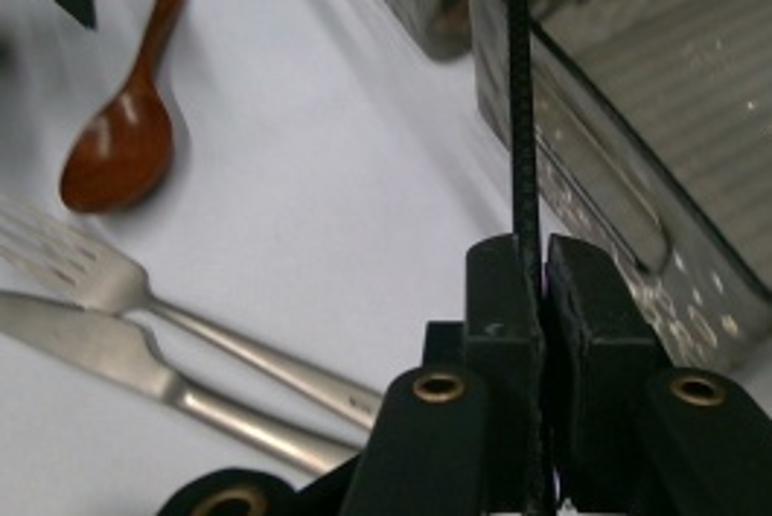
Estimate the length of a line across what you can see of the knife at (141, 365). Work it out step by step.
True size ≈ 1.7 cm
Edges: (131, 388), (153, 340)
Size in the image = √((153 − 131)² + (388 − 340)²) = 53 px
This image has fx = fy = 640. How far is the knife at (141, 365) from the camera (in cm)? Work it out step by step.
Depth = focal length × true size / size in the image = 640 × 1.7 / 53 = 20.5 cm
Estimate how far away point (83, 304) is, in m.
0.23
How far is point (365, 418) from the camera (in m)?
0.20
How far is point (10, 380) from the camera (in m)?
0.22
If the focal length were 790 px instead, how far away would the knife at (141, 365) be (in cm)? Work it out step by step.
Depth = focal length × true size / size in the image = 790 × 1.7 / 53 = 25.3 cm
